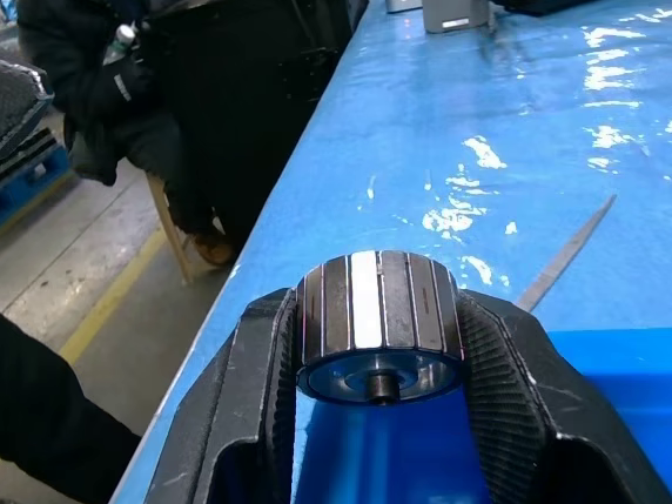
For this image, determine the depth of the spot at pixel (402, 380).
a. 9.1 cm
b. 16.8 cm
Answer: a. 9.1 cm
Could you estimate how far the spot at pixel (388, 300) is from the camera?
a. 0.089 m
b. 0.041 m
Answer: a. 0.089 m
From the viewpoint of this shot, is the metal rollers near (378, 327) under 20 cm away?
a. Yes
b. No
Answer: a. Yes
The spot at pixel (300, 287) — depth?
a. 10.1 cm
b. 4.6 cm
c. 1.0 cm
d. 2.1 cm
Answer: a. 10.1 cm
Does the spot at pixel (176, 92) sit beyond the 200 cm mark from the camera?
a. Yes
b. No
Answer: b. No
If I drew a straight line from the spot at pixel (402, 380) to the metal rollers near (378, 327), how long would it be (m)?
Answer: 0.014 m
